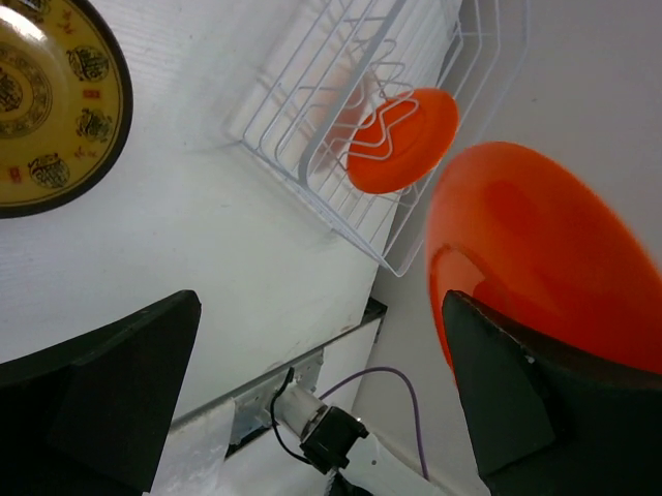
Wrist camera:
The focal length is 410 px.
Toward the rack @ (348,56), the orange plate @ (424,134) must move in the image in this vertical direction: up.
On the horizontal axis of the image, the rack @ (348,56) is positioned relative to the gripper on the right.
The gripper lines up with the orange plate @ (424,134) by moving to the right.
